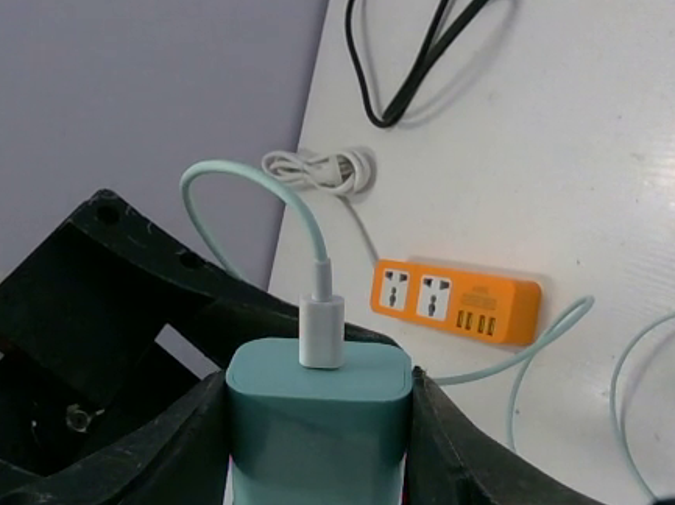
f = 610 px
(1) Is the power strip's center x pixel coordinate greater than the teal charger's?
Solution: Yes.
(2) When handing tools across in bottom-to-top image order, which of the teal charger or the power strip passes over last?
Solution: The power strip.
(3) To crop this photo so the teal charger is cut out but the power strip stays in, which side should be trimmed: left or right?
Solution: Left.
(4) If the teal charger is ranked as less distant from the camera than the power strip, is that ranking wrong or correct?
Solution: Correct.
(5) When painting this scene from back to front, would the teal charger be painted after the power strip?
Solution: Yes.
